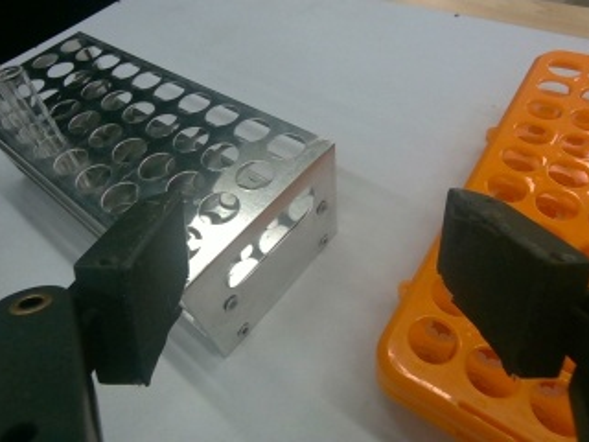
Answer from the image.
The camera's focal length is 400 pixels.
Estimate how far the point at 512,131 lies from the point at 510,78 in the physical scene. Use millimeters. Spell it out.
one hundred thirty-eight millimetres
Depth of the point at 512,131 from the viewer? Use millimeters. Spell it out.
two hundred twenty millimetres
How far is the point at 100,175 from me, looking through this camera? Use millimeters. Spell it out.
two hundred millimetres
Is the point at 284,45 more distant from the camera than 630 millimetres?
no
Please estimate how far the point at 404,271 lies from the point at 396,407. Use millimeters. Spell it out.
seventy-four millimetres
Looking at this photo, what's the depth of the point at 396,407? Use millimeters. Spell it out.
one hundred eighty-seven millimetres
